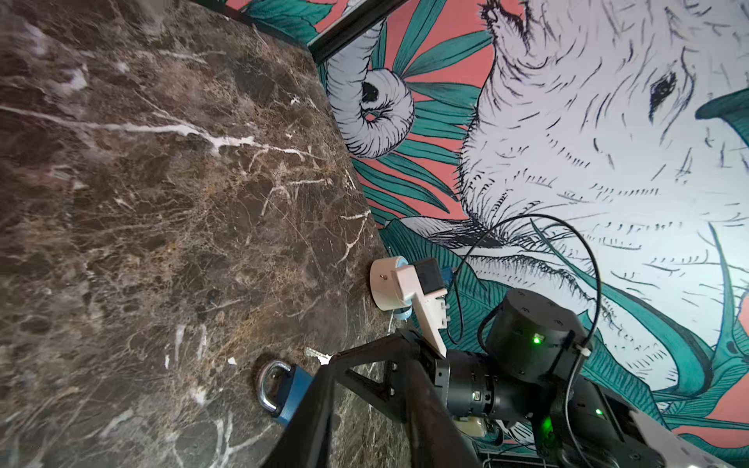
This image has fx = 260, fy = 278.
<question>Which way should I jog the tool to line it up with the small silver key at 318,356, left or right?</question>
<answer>left</answer>
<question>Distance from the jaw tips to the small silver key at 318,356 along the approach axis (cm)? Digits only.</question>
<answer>15.0</answer>
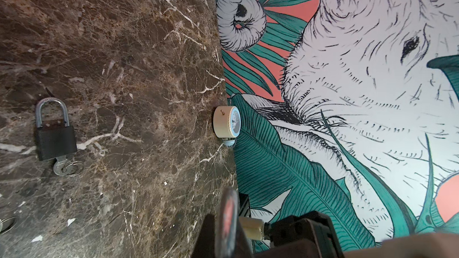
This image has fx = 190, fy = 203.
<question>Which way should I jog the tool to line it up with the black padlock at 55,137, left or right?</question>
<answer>left</answer>
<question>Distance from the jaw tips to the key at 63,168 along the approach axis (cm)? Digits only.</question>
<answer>9.8</answer>
